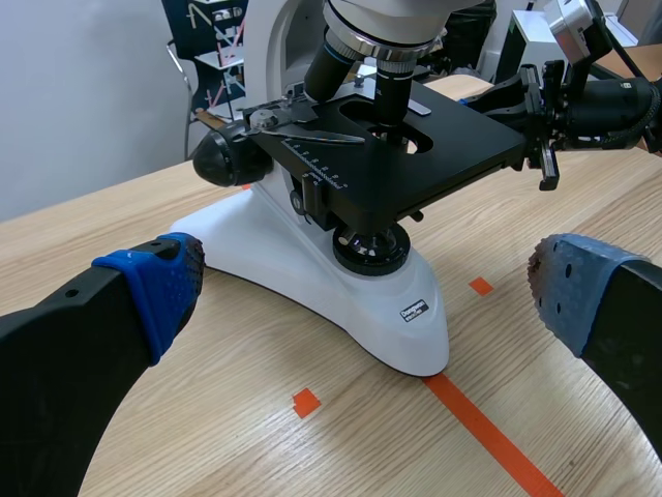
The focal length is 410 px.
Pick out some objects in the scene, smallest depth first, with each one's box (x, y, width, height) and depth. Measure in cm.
- white microscope: [173, 0, 390, 376], 25.1 cm
- orange tape strip: [423, 374, 140, 123], 30.7 cm
- orange tape strip: [293, 388, 28, 30], 32.5 cm
- orange tape strip: [469, 277, 24, 19], 41.6 cm

